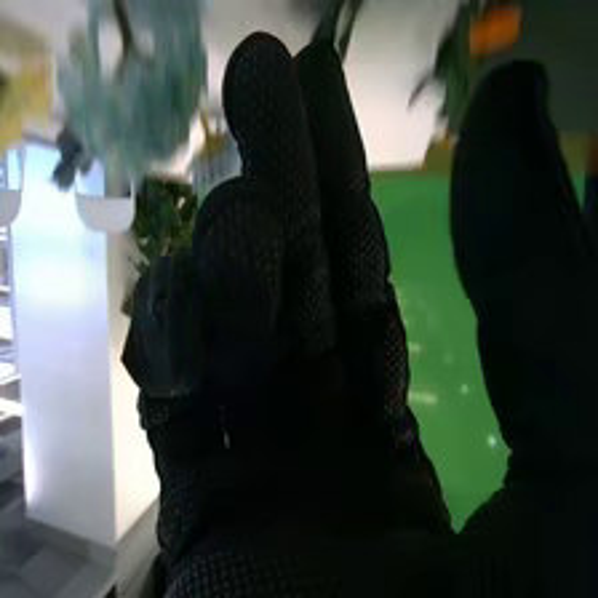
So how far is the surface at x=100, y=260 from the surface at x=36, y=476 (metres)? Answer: 1.41
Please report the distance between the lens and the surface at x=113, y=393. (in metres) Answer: 2.72
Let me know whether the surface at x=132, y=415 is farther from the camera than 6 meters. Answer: no
